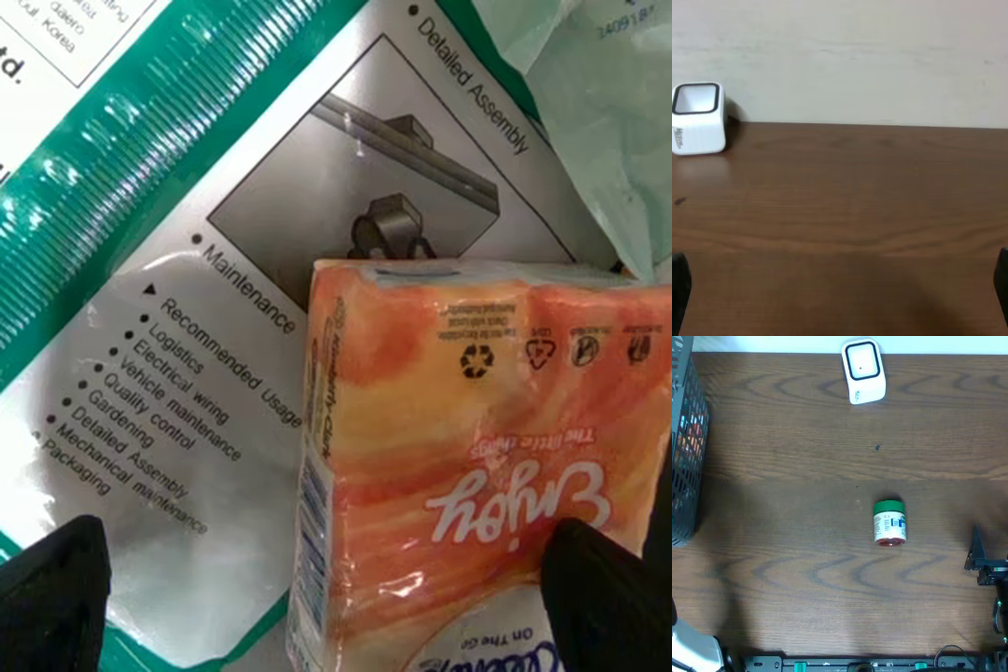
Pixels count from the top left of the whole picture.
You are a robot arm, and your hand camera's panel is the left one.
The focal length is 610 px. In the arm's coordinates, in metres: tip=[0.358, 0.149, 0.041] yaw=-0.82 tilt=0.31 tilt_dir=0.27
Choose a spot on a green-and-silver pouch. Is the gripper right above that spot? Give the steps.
Green-and-silver pouch: at (2, 243)
Going straight down, the gripper lands at: (314, 551)
Offset right in the picture ≈ -0.046 m
Offset up in the picture ≈ 0.047 m
Picture right, in the arm's axes = (cos(yaw), sin(yaw)) = (cos(-0.82), sin(-0.82)) = (0.682, -0.731)
Picture up, in the arm's axes = (-sin(yaw), cos(yaw)) = (0.731, 0.682)
Move = offset right × picture right + offset up × picture up = -0.046 × (0.682, -0.731) + 0.047 × (0.731, 0.682) = (0.003, 0.066) m
Goal = tip + move = (0.358, 0.149) + (0.003, 0.066) = (0.361, 0.215) m
Length of the move = √(0.003² + 0.066²) = 0.066 m
Lined up (within 0.02 m)? 0.066 ≥ 0.02, so no
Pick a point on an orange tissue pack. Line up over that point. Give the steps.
Orange tissue pack: at (486, 446)
Going straight down, the gripper lands at: (314, 551)
Offset right in the picture ≈ 0.020 m
Offset up in the picture ≈ 0.022 m
Picture right, in the arm's axes = (cos(yaw), sin(yaw)) = (cos(-0.82), sin(-0.82)) = (0.682, -0.731)
Picture up, in the arm's axes = (-sin(yaw), cos(yaw)) = (0.731, 0.682)
Move = offset right × picture right + offset up × picture up = 0.020 × (0.682, -0.731) + 0.022 × (0.731, 0.682) = (0.030, 0.000) m
Goal = tip + move = (0.358, 0.149) + (0.030, 0.000) = (0.388, 0.149) m
Length of the move = √(0.030² + 0.000²) = 0.030 m
Lined up before the move (within 0.02 m)? 0.030 ≥ 0.02, so no
